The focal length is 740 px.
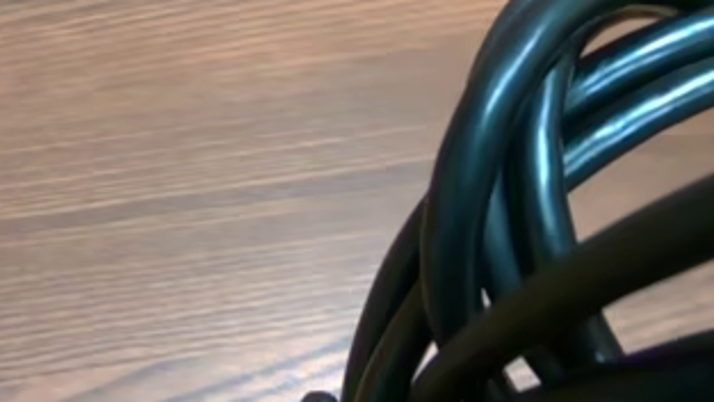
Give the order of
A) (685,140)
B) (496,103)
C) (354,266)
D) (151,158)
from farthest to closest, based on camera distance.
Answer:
(685,140) → (151,158) → (354,266) → (496,103)

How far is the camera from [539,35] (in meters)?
0.078

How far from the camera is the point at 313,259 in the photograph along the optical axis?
40.3 cm

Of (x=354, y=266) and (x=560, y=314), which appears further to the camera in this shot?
(x=354, y=266)

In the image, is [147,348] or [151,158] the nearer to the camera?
[147,348]

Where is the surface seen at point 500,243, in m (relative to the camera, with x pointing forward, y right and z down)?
(0.083, 0.016, 0.005)

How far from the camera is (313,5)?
1.615 feet

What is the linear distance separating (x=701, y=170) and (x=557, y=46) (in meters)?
0.413

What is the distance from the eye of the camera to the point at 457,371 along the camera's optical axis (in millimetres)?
78

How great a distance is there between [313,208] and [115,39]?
0.570 ft

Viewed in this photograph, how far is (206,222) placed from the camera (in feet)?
1.343

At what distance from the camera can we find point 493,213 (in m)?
0.083

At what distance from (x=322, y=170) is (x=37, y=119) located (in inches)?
6.63

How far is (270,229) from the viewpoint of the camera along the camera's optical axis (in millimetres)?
410

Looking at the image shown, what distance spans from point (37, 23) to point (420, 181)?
10.33 inches

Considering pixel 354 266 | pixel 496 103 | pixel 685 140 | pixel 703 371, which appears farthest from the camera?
pixel 685 140

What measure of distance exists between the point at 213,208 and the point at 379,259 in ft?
0.315

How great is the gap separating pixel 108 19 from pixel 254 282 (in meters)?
0.207

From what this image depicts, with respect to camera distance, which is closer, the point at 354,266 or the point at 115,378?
the point at 115,378

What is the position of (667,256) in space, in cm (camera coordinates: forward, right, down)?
(6.3, 2.7, 0.5)

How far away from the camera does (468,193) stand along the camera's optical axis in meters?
0.079

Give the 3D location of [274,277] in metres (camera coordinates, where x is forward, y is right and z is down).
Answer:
(0.396, -0.043, 0.040)

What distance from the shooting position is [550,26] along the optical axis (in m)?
0.078
